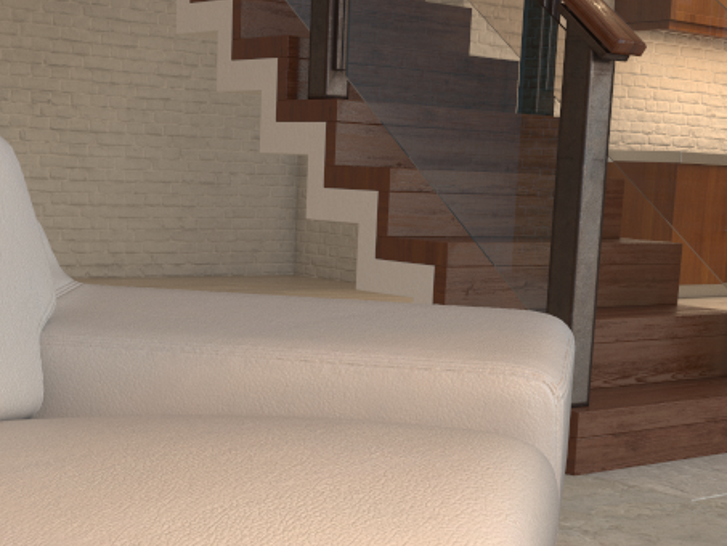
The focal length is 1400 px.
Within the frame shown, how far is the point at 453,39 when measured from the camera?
3829mm

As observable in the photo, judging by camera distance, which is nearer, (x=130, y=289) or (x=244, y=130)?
(x=130, y=289)

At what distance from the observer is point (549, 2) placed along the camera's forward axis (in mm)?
4748

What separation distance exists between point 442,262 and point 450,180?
0.22 m

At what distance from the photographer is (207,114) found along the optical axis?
30.1 feet

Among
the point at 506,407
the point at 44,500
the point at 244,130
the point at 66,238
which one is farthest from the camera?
the point at 244,130

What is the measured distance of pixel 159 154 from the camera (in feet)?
29.4

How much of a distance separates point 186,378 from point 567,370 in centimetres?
50

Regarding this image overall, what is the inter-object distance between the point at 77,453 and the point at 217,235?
796 centimetres

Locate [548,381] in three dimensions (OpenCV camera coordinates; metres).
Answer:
(0.23, 0.14, 1.77)

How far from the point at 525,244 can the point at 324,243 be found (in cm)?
587

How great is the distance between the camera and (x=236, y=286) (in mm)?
8543

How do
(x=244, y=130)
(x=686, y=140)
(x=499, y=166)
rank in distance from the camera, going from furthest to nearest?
1. (x=244, y=130)
2. (x=686, y=140)
3. (x=499, y=166)

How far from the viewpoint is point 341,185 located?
13.5 ft

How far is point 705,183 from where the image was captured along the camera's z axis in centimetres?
429

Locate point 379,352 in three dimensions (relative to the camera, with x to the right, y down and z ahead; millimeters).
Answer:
(21, 105, 1824)

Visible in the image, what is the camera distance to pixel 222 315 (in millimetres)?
2007

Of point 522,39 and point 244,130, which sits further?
point 244,130

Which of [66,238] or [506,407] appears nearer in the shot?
[506,407]

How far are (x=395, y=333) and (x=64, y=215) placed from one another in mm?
6922

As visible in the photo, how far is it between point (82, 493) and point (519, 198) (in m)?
2.53

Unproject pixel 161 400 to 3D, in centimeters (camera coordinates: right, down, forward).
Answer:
(-27, 17, 184)

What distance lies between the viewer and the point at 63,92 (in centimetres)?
851
